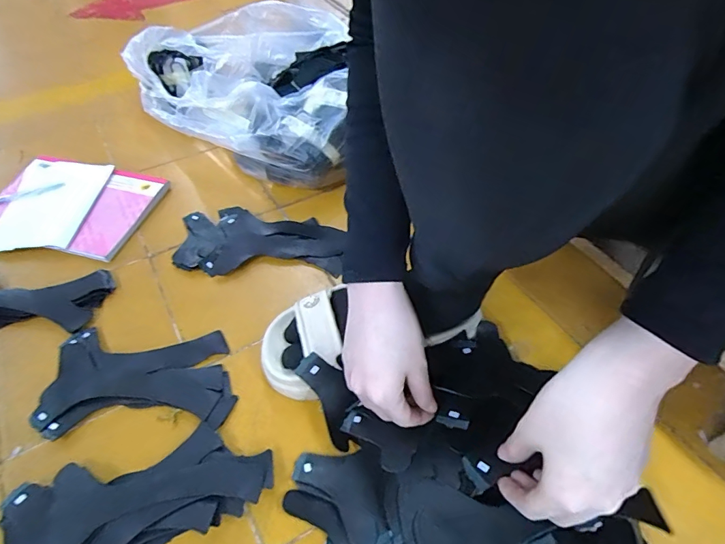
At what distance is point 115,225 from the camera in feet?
1.896

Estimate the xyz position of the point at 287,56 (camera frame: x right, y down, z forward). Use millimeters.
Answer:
(-139, -399, 775)

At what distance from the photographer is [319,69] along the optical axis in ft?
2.170

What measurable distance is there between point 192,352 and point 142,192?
0.295 metres

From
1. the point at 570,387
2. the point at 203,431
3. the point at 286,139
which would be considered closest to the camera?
the point at 570,387

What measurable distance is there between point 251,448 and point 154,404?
0.119m

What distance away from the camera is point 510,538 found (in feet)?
1.049

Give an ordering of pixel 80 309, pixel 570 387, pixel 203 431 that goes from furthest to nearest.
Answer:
pixel 80 309 > pixel 203 431 > pixel 570 387

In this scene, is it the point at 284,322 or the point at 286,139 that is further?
the point at 286,139

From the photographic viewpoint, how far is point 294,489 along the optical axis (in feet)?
1.290

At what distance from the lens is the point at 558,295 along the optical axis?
54.2cm

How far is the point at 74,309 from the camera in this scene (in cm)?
49.3

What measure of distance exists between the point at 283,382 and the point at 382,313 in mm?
155

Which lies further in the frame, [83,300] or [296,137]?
[296,137]

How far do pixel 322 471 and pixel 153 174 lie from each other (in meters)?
0.540

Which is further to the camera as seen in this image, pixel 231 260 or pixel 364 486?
pixel 231 260

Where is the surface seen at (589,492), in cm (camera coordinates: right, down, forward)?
(13.5, 13.3, 27.1)

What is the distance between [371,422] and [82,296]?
392mm

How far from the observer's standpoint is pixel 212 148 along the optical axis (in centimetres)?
73.2

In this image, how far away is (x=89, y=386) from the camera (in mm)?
437

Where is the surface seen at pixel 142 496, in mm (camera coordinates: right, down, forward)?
(-200, 204, 368)

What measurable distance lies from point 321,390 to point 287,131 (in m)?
0.368

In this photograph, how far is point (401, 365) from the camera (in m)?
0.346
